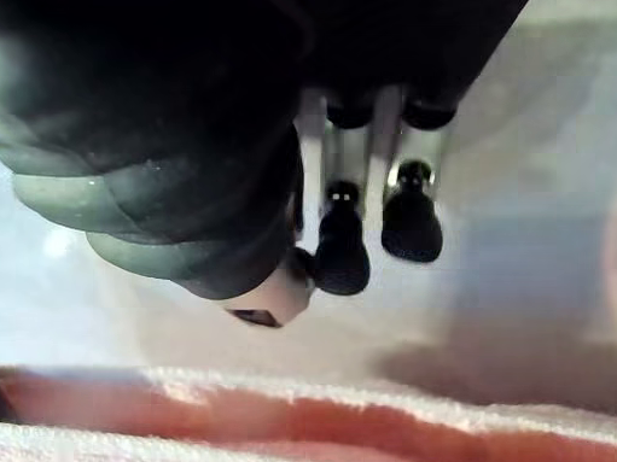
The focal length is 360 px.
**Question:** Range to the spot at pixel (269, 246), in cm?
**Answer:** 8.1 centimetres.

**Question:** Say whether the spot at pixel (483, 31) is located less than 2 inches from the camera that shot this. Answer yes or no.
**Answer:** No.

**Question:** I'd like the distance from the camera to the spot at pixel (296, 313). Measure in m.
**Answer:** 0.113 metres.

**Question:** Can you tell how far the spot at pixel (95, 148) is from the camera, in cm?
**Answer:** 4.9 centimetres.

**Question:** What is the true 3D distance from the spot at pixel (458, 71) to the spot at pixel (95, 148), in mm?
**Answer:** 85 millimetres.

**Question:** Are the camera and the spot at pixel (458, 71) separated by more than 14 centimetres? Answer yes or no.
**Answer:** No.

